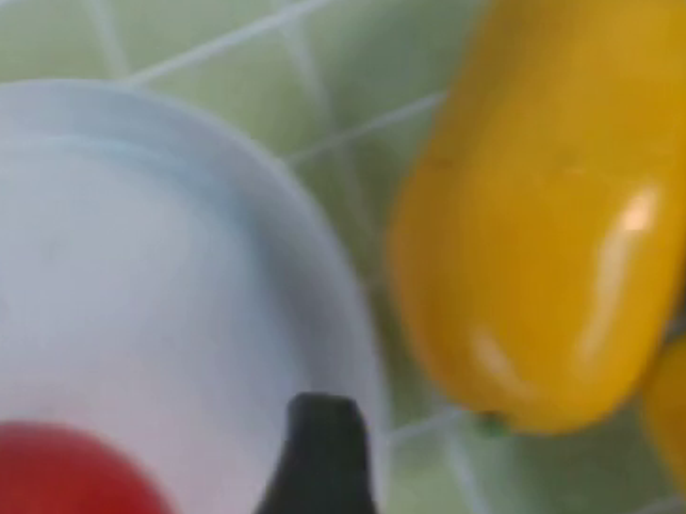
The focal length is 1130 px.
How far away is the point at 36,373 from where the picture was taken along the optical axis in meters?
0.299

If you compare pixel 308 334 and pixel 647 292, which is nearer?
pixel 647 292

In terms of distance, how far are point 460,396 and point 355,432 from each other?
154mm

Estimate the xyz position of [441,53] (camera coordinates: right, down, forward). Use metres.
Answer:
(0.027, -0.055, 0.311)

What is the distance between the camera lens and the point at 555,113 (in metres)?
0.248

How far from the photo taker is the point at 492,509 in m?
0.286

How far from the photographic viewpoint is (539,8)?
260 millimetres

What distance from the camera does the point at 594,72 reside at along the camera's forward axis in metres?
0.251

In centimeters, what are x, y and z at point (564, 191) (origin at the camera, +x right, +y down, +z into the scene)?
(4.6, -1.4, 24.3)

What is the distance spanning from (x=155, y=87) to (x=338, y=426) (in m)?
0.226

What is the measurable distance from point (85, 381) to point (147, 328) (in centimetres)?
2.2

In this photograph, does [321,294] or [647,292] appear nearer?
[647,292]

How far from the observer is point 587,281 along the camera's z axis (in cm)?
24.1

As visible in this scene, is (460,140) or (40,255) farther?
(40,255)

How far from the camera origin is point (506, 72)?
0.839ft

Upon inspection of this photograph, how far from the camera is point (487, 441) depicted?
29.0 cm

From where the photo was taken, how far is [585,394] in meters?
0.244

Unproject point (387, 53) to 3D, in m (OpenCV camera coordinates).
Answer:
(0.012, -0.056, 0.312)

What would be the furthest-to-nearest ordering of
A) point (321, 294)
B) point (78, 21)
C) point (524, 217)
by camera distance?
point (78, 21) > point (321, 294) > point (524, 217)

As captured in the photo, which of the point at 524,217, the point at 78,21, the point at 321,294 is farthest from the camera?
the point at 78,21

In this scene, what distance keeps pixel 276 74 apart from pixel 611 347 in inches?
4.85

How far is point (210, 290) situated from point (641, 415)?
11.1 cm
